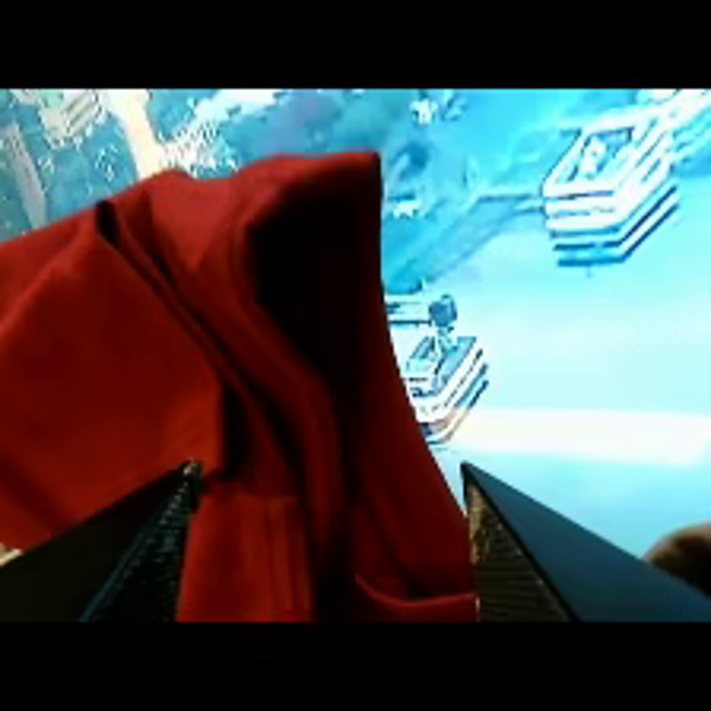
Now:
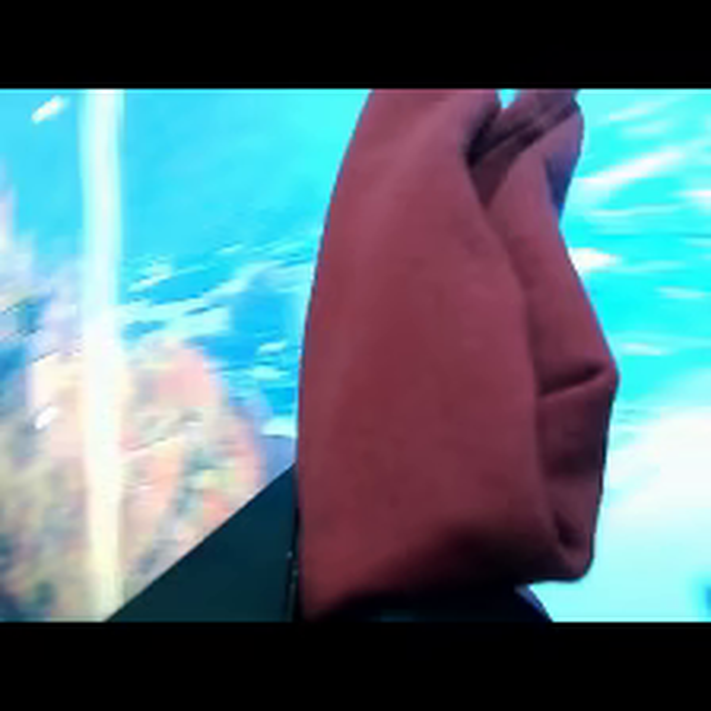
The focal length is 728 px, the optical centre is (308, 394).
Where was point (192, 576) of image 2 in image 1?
on the gripper
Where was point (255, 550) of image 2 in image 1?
on the gripper
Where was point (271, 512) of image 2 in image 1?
on the gripper
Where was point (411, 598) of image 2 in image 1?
on the gripper
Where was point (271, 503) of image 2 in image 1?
on the gripper
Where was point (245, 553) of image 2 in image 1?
on the gripper
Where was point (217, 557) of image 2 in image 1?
on the gripper
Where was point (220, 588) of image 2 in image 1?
on the gripper
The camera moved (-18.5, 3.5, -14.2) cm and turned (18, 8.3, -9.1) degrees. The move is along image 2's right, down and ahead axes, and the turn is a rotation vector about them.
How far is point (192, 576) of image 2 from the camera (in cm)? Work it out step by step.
In image 1: it moves with the camera, so can't triangulate
Depth by eye ≈ 11.2 cm
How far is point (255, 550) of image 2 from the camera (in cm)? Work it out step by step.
In image 1: it moves with the camera, so can't triangulate
Depth by eye ≈ 11.8 cm
